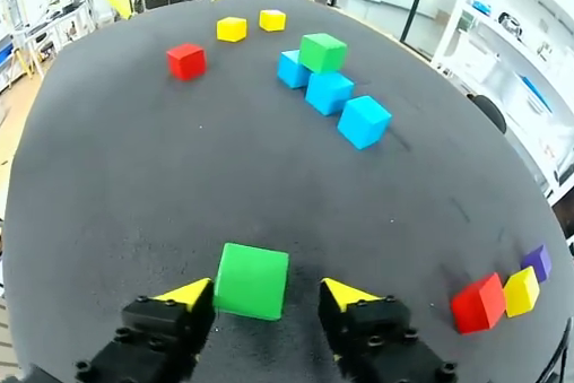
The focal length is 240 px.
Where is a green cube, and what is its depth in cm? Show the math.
Position in the image: (251, 272)
Edge pixels: (217, 275), (284, 288)
Apparent span = √((284 - 217)² + (288 - 275)²) = 68 px
True span ≈ 2.8 cm
Depth = focal length × true span / apparent span = 240 × 2.8 / 68 = 9.9 cm
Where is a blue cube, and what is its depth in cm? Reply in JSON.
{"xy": [364, 122], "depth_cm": 16.6}
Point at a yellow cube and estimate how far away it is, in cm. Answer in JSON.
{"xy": [231, 28], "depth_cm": 26.1}
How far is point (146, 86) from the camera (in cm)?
20.8
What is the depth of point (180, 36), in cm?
28.4
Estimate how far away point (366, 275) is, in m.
0.13
